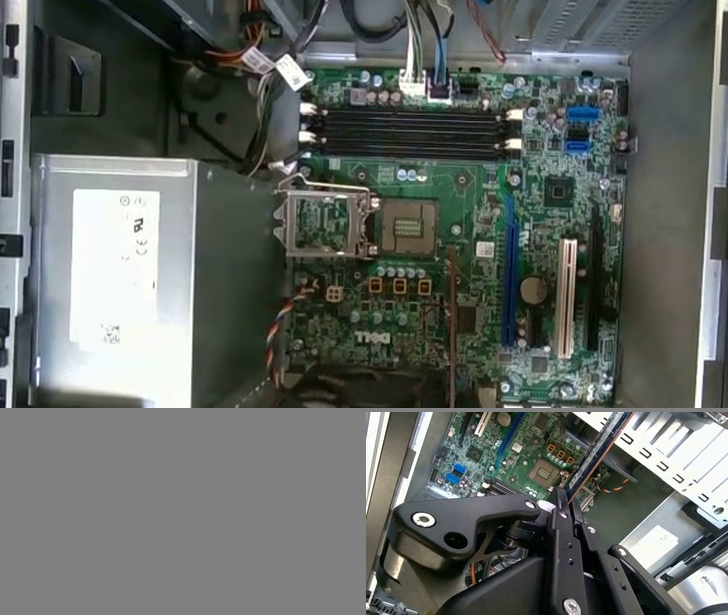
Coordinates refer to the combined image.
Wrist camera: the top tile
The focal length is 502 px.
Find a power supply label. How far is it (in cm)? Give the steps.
Position in the image: (113, 263)
Opposite edges: (113, 343), (115, 192)
Apparent span = √((115 − 113)² + (343 − 192)²) = 151 px
Actual span ≈ 7.3 cm
Depth = focal length × actual span ÷ apparent span = 502 × 7.3 ÷ 151 = 24.3 cm
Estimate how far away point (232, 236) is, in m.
0.282
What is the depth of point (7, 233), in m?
0.230
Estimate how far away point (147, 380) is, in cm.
23.8
